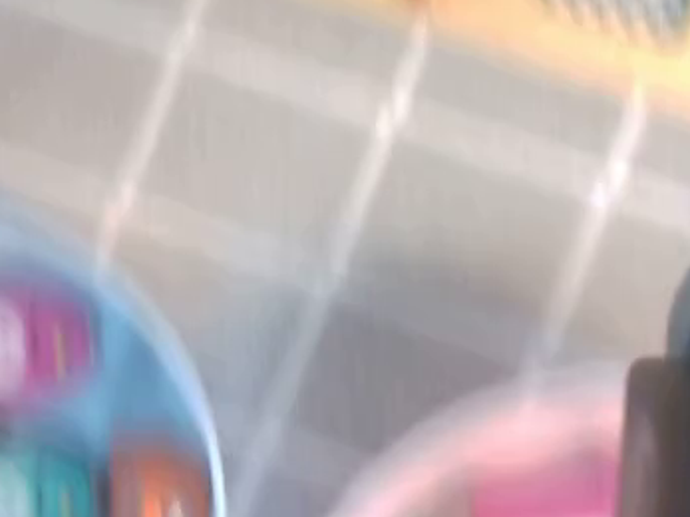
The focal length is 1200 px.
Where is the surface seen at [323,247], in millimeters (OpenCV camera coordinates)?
(-5, -2, 256)

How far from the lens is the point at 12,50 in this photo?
263mm

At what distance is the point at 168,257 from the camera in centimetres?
26.0

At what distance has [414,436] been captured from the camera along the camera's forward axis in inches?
9.98

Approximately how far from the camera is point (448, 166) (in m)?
0.253

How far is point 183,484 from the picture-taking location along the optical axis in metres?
0.220

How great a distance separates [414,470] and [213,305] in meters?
0.058

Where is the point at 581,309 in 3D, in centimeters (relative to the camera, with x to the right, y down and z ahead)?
(4.9, 1.1, 25.0)

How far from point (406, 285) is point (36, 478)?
8.4cm

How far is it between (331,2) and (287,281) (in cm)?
6.0

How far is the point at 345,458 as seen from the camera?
0.255 meters

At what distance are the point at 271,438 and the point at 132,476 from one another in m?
0.040

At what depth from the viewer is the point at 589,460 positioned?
0.239 meters

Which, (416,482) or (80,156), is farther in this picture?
(80,156)

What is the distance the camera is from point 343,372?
256mm

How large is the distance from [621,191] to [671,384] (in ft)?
0.480

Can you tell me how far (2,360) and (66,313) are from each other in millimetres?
16

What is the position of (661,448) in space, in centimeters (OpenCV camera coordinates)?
(2.8, 1.7, 10.8)

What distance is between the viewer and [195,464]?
0.732 feet
